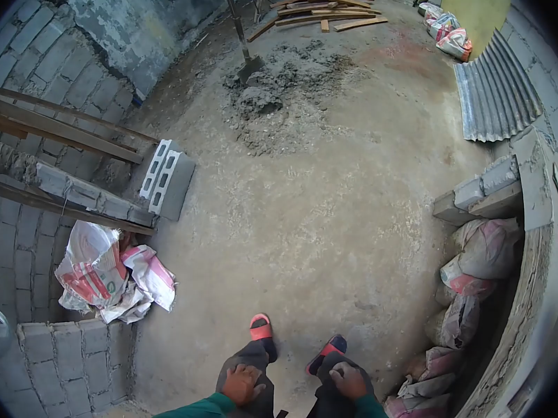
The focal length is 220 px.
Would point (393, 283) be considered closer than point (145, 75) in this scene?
Yes

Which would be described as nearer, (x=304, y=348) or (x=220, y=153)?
(x=304, y=348)

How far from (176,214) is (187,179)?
0.764 ft

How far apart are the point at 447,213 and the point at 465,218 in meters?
0.113

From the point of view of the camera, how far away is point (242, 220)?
1.195m

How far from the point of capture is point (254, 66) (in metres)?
1.269

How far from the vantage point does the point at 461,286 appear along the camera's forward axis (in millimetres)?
725

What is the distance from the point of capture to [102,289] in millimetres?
915

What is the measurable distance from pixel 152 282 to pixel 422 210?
171.8cm

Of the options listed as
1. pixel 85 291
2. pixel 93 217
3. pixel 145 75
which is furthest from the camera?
pixel 145 75

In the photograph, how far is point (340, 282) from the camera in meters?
1.031

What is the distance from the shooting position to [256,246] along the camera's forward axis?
1151mm

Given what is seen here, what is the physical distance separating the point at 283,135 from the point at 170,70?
1739 mm

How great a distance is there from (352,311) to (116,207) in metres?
1.385

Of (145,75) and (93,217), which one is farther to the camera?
(145,75)

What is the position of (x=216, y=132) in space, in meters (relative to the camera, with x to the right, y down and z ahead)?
(-0.432, -0.530, 1.378)

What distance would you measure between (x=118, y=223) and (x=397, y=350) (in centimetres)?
171.9

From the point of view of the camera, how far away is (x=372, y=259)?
102.9 centimetres

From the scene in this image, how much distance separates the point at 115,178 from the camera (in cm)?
151.1

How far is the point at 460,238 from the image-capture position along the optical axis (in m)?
0.828

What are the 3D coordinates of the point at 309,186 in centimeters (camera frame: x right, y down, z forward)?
(17.0, -12.6, 117.0)

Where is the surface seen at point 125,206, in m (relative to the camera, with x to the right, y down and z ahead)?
(-0.873, -0.015, 0.992)

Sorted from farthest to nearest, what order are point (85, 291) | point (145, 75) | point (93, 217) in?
point (145, 75), point (85, 291), point (93, 217)
